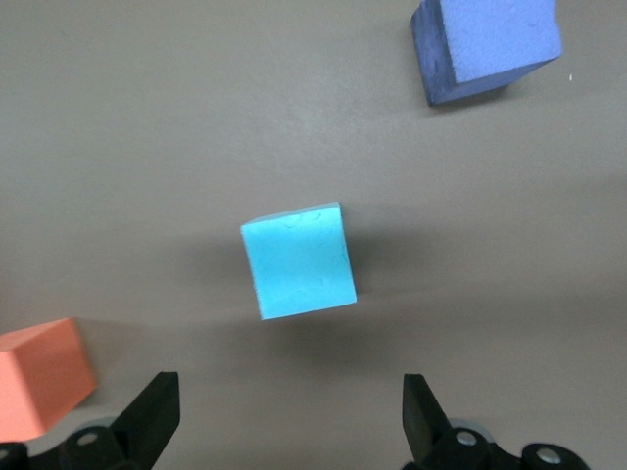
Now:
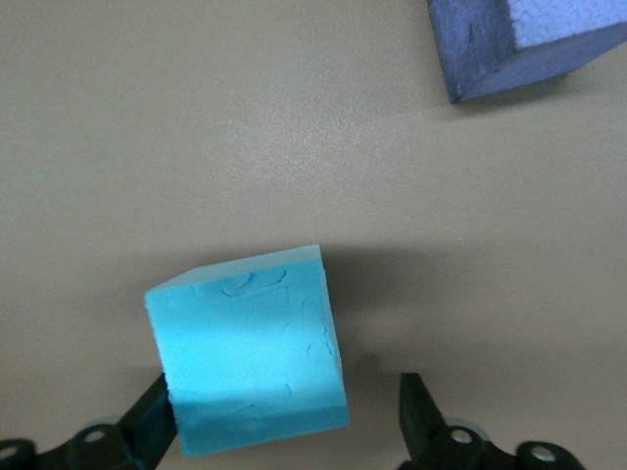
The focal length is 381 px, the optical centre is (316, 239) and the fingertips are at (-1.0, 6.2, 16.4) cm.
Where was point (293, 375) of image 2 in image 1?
[324, 273]
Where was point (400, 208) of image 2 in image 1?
[394, 177]
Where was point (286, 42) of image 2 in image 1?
[319, 65]
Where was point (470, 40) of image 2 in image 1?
[436, 70]
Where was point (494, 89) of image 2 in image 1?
[456, 97]
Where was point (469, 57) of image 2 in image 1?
[436, 80]
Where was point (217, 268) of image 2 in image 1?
[278, 215]
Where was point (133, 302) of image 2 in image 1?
[222, 248]
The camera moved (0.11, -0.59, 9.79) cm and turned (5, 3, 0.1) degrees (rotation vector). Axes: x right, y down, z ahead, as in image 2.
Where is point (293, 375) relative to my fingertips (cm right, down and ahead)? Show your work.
In image 1: (324, 273)
Lens distortion: small
With the camera's turn undone = (324, 273) rotated by (-5, -3, -0.1) degrees = (304, 307)
Disparity in y = 307 - 375 = -68 px
Pixels from centre = 307 - 239 = 68 px
Depth = (focal length * move down - pixels from centre * move ahead) / disparity = (381 * (-0.59) - 68 * 9.79) / (-68) = (-224.79 - 665.72) / (-68) = -890.51 / (-68) = 13.1 cm
Right of the camera = (x - centre x) * depth / focal length = (293 - 316) * 13.1 / 381 = -0.8 cm
Down from the camera = (y - centre y) * depth / focal length = (375 - 239) * 13.1 / 381 = 4.7 cm
Offset = (right, down, depth) - fingertips = (-0.8, 4.7, 13.1) - (-1.0, 6.2, 16.4) = (0.2, -1.5, -3.3) cm
Is that point where the fingertips would close? maybe
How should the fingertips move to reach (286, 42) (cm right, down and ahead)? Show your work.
In image 1: (319, 65)
Lens distortion: small
With the camera's turn undone = (319, 65) rotated by (-5, -3, -0.1) degrees = (299, 104)
Disparity in y = 104 - 42 = 62 px
Pixels from centre = 104 - 239 = -135 px
Depth = (focal length * move down - pixels from centre * move ahead) / disparity = (381 * (-0.59) - (-135) * 9.79) / 62 = (-224.79 - (-1321.65)) / 62 = 1096.86 / 62 = 17.7 cm
Right of the camera = (x - centre x) * depth / focal length = (286 - 316) * 17.7 / 381 = -1.4 cm
Down from the camera = (y - centre y) * depth / focal length = (42 - 239) * 17.7 / 381 = -9.2 cm
Offset = (right, down, depth) - fingertips = (-1.4, -9.2, 17.7) - (-1.0, 6.2, 16.4) = (-0.4, -15.4, 1.3) cm
Is that point where the fingertips would close? no
